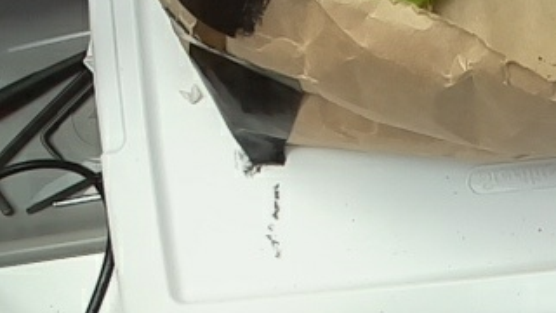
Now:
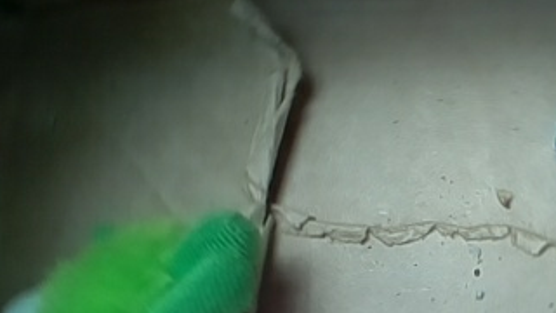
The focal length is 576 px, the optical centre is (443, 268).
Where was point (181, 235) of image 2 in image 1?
out of view
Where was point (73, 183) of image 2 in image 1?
out of view
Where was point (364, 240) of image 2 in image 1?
out of view
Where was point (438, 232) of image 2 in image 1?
out of view
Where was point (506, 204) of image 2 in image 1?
out of view
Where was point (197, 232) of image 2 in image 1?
out of view
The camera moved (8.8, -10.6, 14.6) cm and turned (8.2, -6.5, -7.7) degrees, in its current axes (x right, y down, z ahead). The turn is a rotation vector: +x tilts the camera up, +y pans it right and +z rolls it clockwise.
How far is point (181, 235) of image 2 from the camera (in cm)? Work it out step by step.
In image 1: out of view, so can't triangulate
Estimated depth ≈ 12.0 cm
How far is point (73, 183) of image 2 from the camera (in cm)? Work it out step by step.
In image 1: out of view, so can't triangulate
Estimated depth ≈ 16.2 cm
